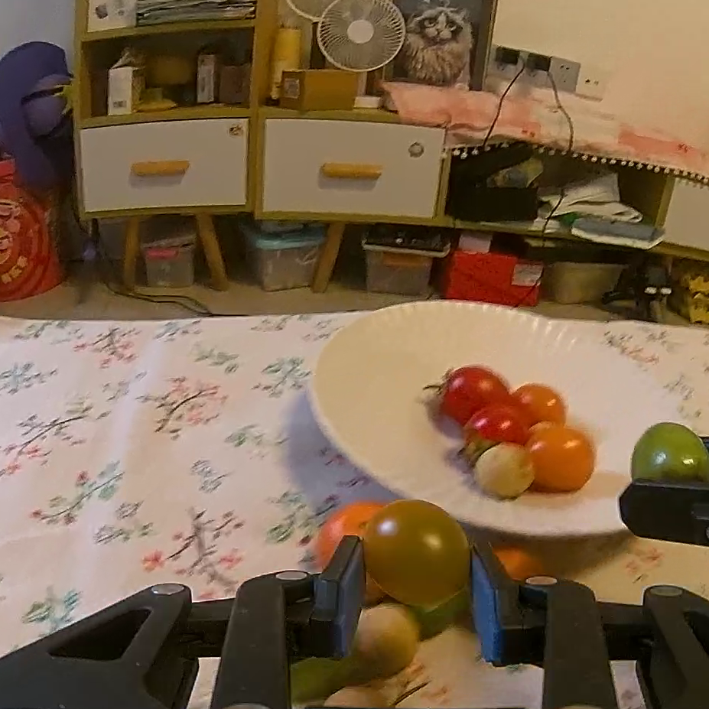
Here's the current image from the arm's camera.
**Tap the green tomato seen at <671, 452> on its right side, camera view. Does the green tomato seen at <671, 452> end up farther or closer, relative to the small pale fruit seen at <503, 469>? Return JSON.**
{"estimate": "closer"}

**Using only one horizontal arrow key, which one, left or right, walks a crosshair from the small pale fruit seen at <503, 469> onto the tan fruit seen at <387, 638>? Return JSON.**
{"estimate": "left"}

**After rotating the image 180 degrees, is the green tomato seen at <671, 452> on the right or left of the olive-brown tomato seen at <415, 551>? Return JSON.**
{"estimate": "left"}

